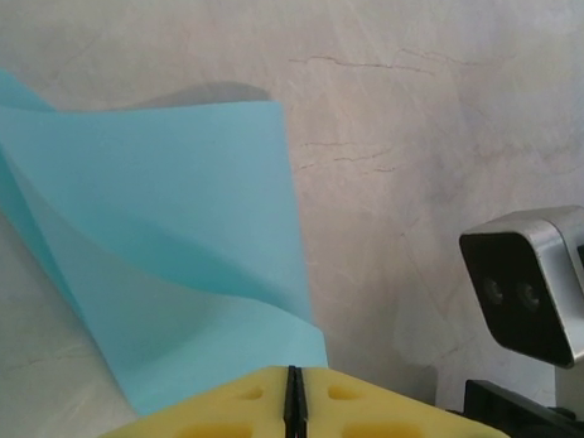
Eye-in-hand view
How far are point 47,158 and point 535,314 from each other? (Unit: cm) The real-world distance between point 47,158 and point 535,314 is approximately 13.6 centimetres.
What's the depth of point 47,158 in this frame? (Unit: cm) Point 47,158 appears at a camera distance of 10.3 centimetres.
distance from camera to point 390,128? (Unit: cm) The camera sees point 390,128 at a depth of 17.5 centimetres.
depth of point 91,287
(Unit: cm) The distance between the lens and point 91,287 is 10.9 centimetres.
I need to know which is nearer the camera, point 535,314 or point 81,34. Of point 535,314 and point 81,34, the camera is closer to point 81,34.
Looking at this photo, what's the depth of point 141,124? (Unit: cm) The camera is separated from point 141,124 by 11.6 centimetres.
